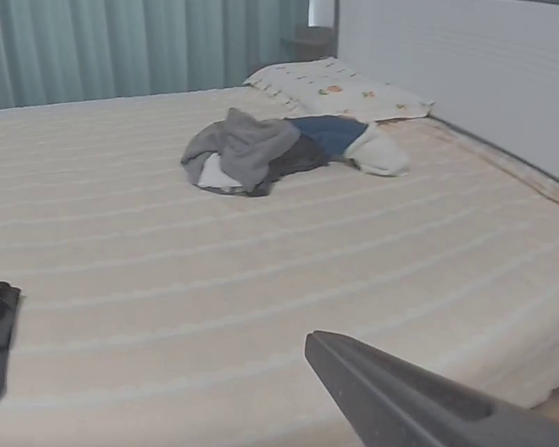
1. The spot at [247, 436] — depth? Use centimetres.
35.9 centimeters
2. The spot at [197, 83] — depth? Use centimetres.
182.0 centimeters
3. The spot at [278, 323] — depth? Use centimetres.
47.3 centimeters
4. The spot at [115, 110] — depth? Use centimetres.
123.6 centimeters
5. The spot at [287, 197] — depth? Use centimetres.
75.1 centimeters
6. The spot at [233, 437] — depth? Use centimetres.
35.4 centimeters
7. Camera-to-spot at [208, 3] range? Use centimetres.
161.4 centimeters
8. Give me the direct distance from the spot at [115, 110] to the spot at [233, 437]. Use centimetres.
123.9 centimeters
